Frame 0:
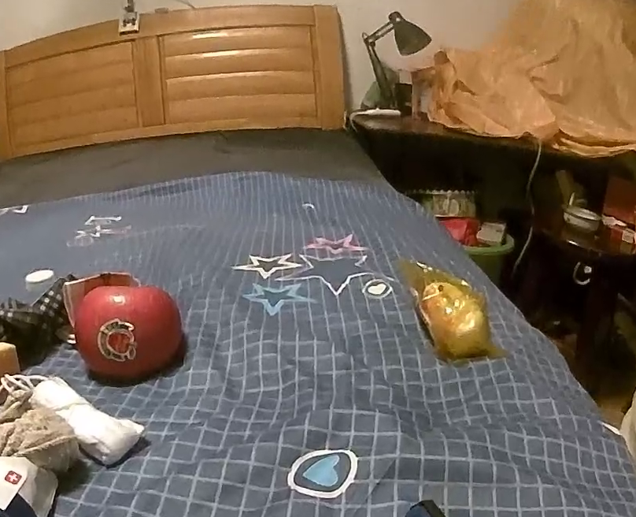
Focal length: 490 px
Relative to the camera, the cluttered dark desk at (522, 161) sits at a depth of 1.30 m.
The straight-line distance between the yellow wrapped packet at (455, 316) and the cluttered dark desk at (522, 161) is 1.12 m.
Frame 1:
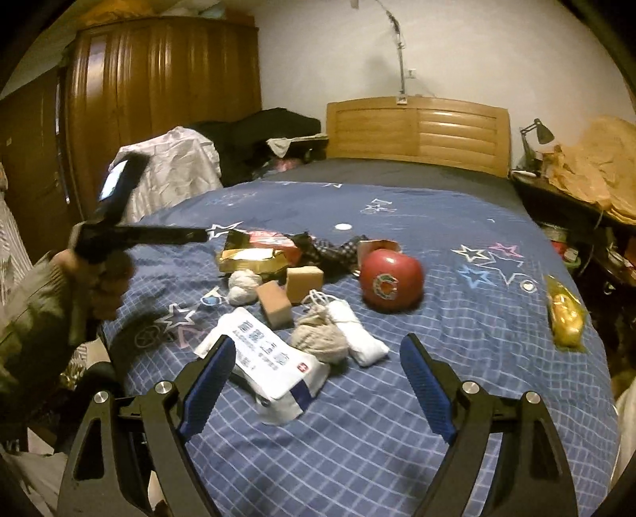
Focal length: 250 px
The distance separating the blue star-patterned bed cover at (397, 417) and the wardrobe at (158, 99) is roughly 2.26 m.
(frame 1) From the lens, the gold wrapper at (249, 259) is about 0.34 m away.
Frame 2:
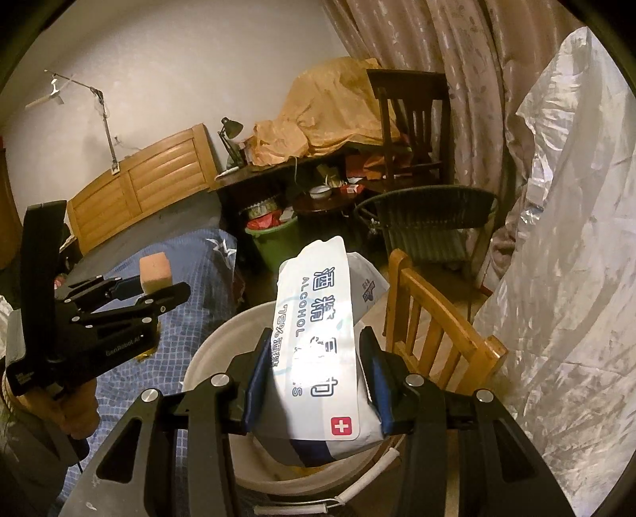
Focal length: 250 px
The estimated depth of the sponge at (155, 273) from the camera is 0.17 m.
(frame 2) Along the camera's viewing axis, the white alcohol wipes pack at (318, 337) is 0.10 m out.
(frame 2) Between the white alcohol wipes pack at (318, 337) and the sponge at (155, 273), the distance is 0.16 m.
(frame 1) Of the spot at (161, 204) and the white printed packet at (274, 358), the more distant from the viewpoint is the spot at (161, 204).
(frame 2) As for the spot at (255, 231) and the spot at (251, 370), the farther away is the spot at (255, 231).
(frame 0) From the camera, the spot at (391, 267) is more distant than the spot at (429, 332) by 0.14 m.
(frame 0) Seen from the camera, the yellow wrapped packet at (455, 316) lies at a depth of 0.35 m.
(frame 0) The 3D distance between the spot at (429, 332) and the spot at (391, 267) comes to 0.15 m.
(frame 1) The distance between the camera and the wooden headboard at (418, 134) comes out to 1.50 m.
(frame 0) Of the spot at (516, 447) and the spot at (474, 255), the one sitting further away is the spot at (474, 255).
